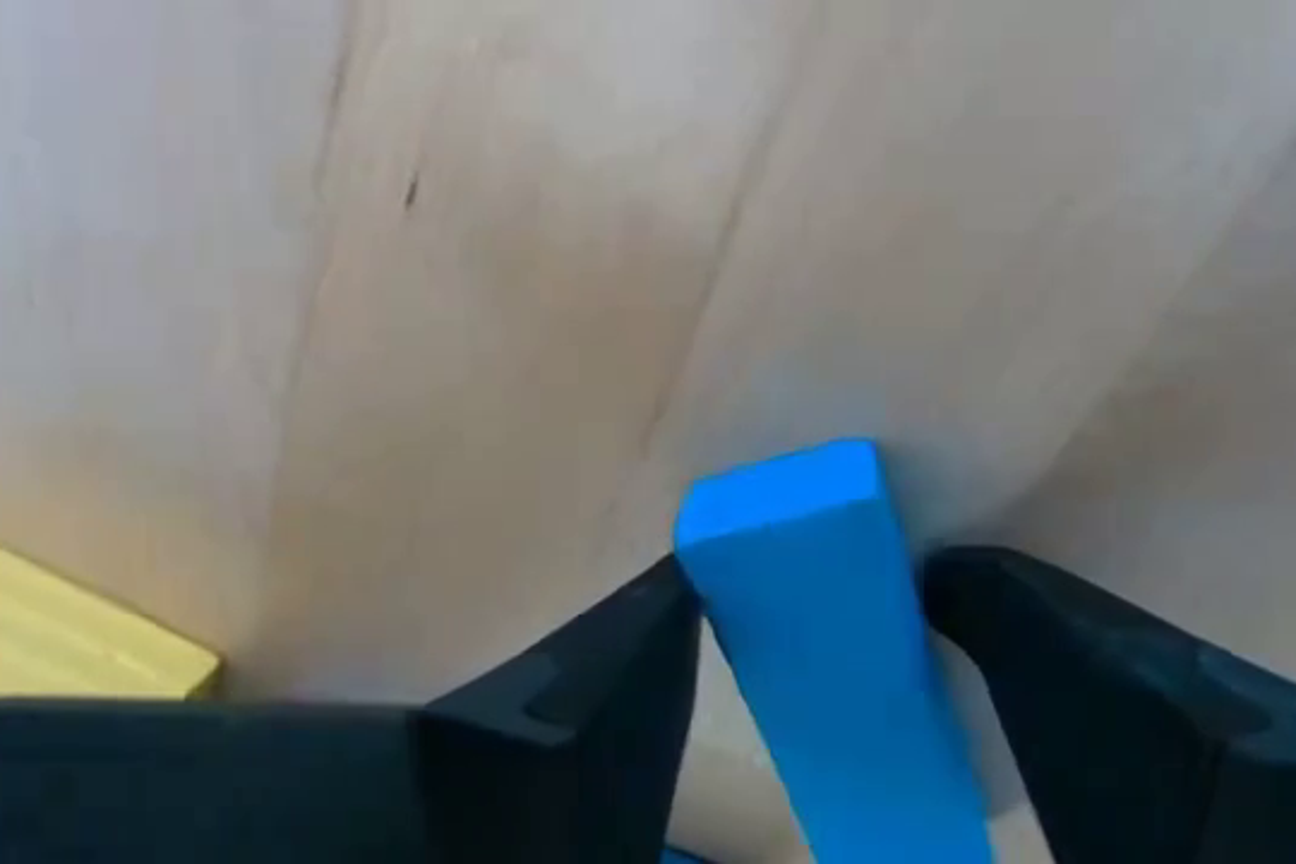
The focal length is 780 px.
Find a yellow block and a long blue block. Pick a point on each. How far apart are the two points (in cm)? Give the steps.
Yellow block: at (56, 644), depth ≈ 12.2 cm
Long blue block: at (788, 536), depth ≈ 8.4 cm
Gap across the image ≈ 11.6 cm
Depth gap = 12.2 − 8.4 = 3.8 cm
Total distance = √(gap across the image² + depth gap²) = √(11.6² + 3.8²) = 12.2 cm
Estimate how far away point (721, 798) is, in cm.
12.9
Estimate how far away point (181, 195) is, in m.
0.090
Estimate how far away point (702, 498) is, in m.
0.093
